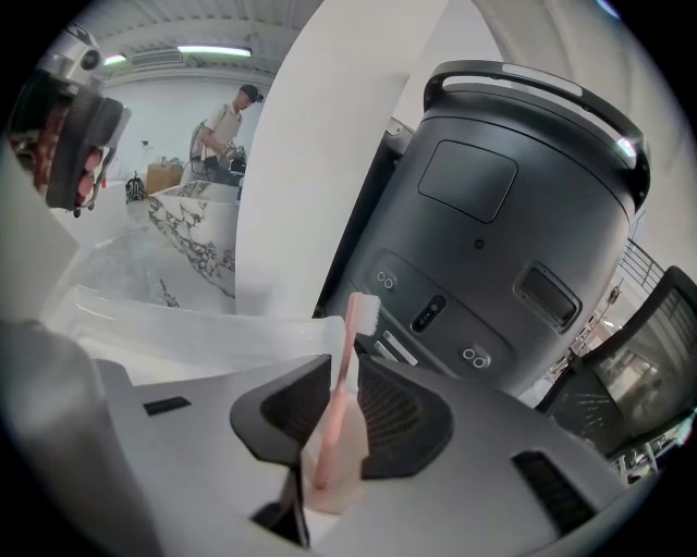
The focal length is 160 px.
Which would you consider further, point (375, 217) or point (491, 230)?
point (375, 217)

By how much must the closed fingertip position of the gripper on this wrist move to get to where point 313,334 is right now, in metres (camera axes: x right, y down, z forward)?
(-0.044, 0.028, 0.111)

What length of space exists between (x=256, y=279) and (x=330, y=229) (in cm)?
22.1

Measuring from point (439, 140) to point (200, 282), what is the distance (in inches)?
37.54

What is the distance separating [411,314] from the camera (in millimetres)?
319

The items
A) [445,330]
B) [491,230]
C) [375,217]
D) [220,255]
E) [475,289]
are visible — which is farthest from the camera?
[220,255]

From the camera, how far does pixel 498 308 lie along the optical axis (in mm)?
210

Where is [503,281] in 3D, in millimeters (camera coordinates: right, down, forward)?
(240, 9, 202)

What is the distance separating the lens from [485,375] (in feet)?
0.733

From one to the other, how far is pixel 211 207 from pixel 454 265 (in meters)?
0.755

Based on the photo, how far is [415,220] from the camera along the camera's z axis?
30.2cm

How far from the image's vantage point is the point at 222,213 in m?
0.502

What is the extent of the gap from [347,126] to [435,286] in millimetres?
348

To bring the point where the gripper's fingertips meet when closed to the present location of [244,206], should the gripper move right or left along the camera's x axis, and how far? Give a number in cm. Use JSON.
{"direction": "left", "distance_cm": 19.9}

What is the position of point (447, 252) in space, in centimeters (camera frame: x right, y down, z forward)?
(17.0, -4.0, 26.2)

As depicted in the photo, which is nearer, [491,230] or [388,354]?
[491,230]

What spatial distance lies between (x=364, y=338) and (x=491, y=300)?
0.297 metres

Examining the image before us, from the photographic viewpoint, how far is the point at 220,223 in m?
0.514

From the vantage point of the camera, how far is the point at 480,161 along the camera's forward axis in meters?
0.198

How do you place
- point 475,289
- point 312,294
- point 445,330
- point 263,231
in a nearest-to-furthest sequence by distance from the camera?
point 475,289
point 445,330
point 263,231
point 312,294

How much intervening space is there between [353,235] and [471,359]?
1.322 feet

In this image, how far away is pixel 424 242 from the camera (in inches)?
11.50

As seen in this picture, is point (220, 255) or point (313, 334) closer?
point (313, 334)

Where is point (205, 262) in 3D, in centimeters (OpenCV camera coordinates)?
(-60.0, -5.4, 55.6)

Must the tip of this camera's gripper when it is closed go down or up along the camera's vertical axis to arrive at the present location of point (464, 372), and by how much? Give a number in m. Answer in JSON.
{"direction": "down", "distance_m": 0.130}

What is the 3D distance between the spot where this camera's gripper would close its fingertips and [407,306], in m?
0.250

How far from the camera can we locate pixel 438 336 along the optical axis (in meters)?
0.281
